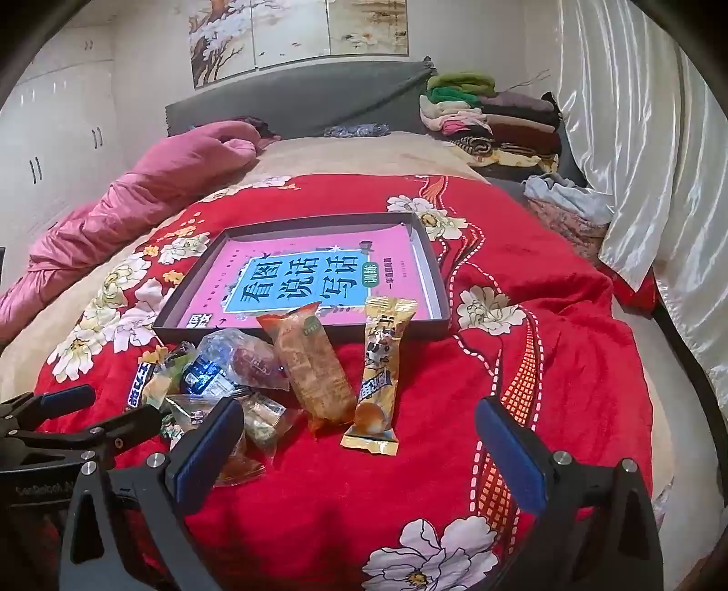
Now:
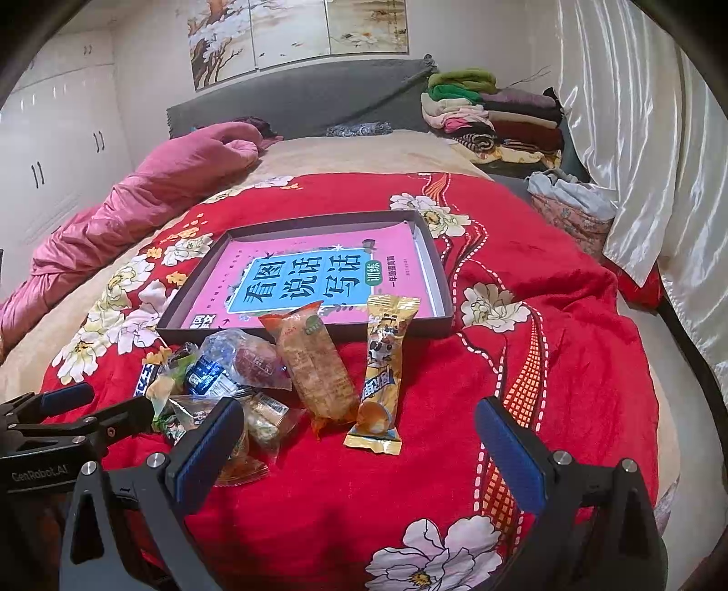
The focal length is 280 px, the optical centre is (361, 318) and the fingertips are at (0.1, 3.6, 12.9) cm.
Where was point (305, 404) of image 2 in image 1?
[303, 404]
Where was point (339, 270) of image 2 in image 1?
[336, 271]
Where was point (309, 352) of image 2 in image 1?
[307, 352]
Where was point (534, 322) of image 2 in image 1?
[530, 325]
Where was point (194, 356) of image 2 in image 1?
[191, 356]
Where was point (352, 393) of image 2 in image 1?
[349, 393]
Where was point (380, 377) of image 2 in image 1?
[377, 378]
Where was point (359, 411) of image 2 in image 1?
[356, 412]
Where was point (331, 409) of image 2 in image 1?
[329, 410]
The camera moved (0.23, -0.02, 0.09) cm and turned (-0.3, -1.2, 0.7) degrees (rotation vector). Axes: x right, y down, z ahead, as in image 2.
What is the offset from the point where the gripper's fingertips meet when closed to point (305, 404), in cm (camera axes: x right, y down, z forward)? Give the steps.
Same point in image 1: (303, 404)
Lens distortion: small
Without the rotation = (303, 404) rotated by (0.3, 1.2, -0.7) degrees = (310, 403)
Disparity in x = 310 - 305 = 5 px, too small to triangulate
Estimated depth ≈ 19.6 cm
Right of the camera ≈ -4.1 cm
Down from the camera ≈ 6.3 cm
Offset = (right, down, depth) - fingertips = (-4.1, 6.3, 19.6) - (0.1, 3.6, 12.9) = (-4.2, 2.7, 6.7) cm
Between the fingers? no
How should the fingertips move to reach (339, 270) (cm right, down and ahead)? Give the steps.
Same point in image 1: (336, 271)
Lens distortion: small
Without the rotation = (336, 271) rotated by (0.3, 1.2, -0.7) degrees = (341, 270)
Disparity in x = 341 - 339 = 2 px, too small to triangulate
Estimated depth ≈ 33.4 cm
Right of the camera = (x - centre x) · depth / focal length = (339 - 361) · 33.4 / 280 = -2.6 cm
Down from the camera = (y - centre y) · depth / focal length = (270 - 318) · 33.4 / 280 = -5.7 cm
Offset = (right, down, depth) - fingertips = (-2.6, -5.7, 33.4) - (0.1, 3.6, 12.9) = (-2.7, -9.3, 20.5) cm
Between the fingers? no
